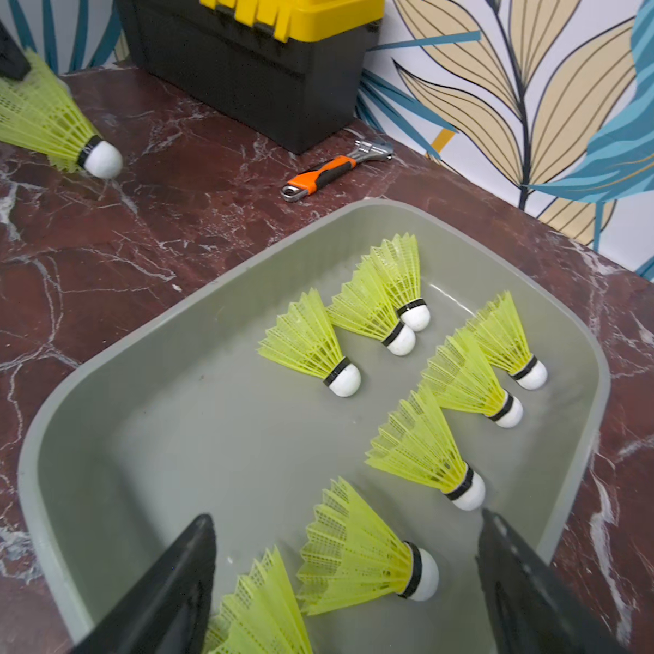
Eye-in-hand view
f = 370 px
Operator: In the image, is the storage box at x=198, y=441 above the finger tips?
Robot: Yes.
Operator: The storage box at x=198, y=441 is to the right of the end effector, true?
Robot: No.
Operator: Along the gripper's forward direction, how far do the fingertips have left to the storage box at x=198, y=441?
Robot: Close to 5.3 in.
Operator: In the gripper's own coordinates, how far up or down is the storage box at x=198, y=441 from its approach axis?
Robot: The gripper should go 3.9 in down.
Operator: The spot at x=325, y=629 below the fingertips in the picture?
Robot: Yes.
